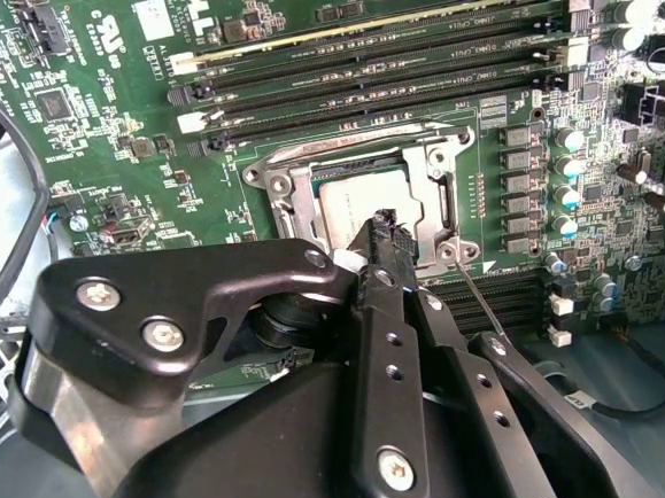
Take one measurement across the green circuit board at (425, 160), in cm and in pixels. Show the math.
Actual size ≈ 28.0 cm
Edges: (36, 151), (663, 166)
Apparent size = sqrt((663 - 36)^2 + (166 - 151)^2) = 627 px
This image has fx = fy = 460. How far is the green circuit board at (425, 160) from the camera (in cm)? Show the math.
Depth = focal length * actual size / apparent size = 460 * 28.0 / 627 = 20.5 cm
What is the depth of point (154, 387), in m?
0.068
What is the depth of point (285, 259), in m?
0.107
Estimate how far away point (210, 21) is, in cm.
17.4
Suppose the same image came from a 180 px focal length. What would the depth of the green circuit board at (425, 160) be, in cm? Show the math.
Depth = focal length * actual size / apparent size = 180 * 28.0 / 627 = 8.0 cm
